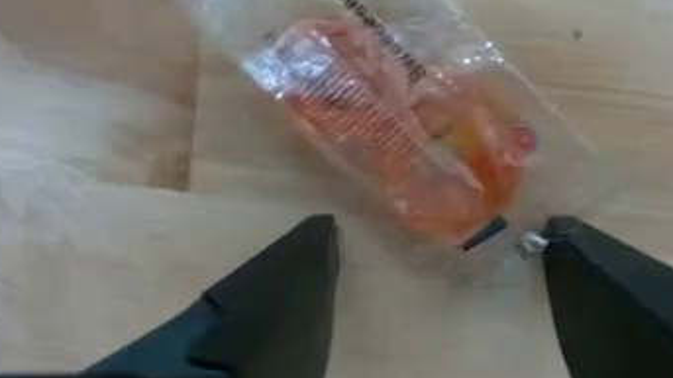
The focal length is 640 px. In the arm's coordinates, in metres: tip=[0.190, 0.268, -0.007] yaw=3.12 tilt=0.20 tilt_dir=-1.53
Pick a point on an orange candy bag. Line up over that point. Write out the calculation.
Orange candy bag: pixel (399, 128)
Where the gripper would land: (443, 243)
Gap right in the image ≈ -0.007 m
Gap up in the image ≈ 0.021 m
Image right, in the arm's axes = (cos(yaw), sin(yaw)) = (cos(3.12), sin(3.12)) = (-1.000, 0.022)
Image up, in the arm's axes = (-sin(yaw), cos(yaw)) = (-0.022, -1.000)
Move = gap right × image right + gap up × image up = -0.007 × (-1.000, 0.022) + 0.021 × (-0.022, -1.000) = (0.007, -0.021) m
Target = tip + move = (0.190, 0.268) + (0.007, -0.021) = (0.197, 0.247) m
Length of the move = √(0.007² + (-0.021)²) = 0.022 m
Already lined up (within 0.02 m)? 0.022 ≥ 0.02, so no
